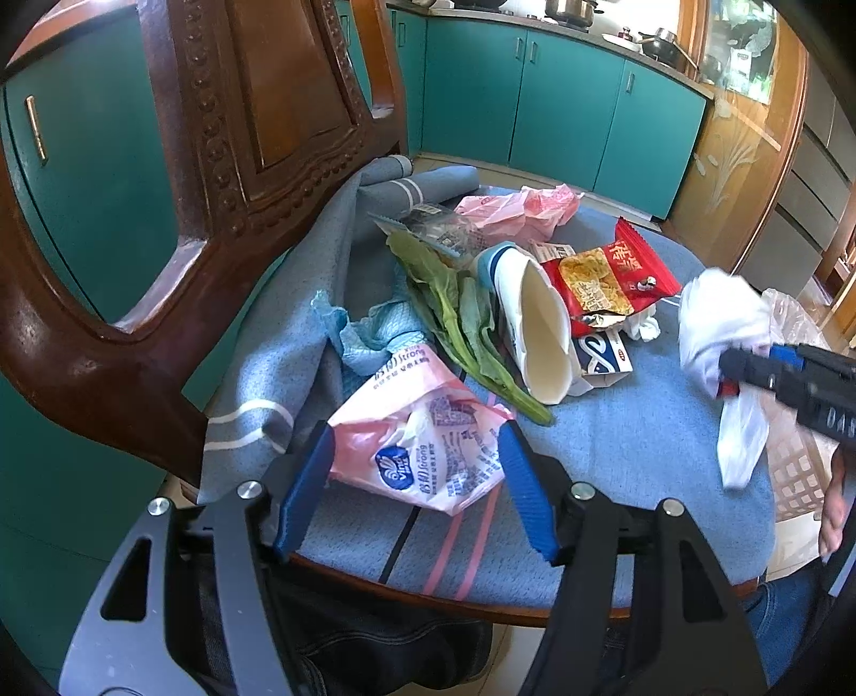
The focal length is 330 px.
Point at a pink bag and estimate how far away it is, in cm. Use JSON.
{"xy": [414, 436], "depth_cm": 11.0}
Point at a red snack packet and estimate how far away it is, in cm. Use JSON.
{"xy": [608, 284], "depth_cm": 18.8}
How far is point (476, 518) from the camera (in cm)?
14.0
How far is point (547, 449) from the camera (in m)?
0.164
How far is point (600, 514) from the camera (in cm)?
6.0
